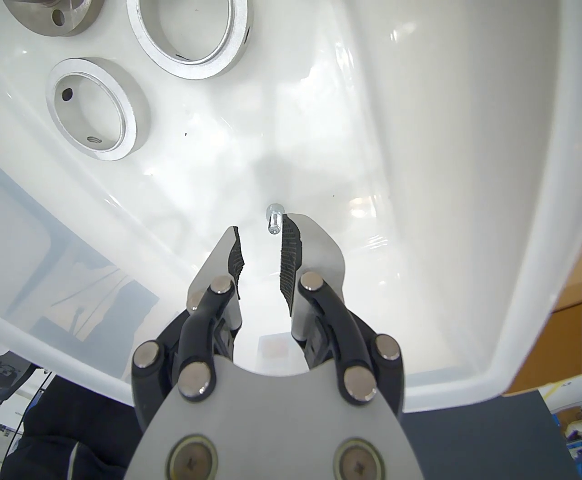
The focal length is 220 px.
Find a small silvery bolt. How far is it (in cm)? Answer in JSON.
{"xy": [273, 219], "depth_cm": 14.9}
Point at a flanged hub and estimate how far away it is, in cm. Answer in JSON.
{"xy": [69, 18], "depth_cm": 8.3}
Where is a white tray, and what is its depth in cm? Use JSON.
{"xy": [454, 181], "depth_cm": 12.9}
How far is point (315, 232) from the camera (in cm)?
10.9
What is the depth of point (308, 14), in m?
0.086
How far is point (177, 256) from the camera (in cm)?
18.9
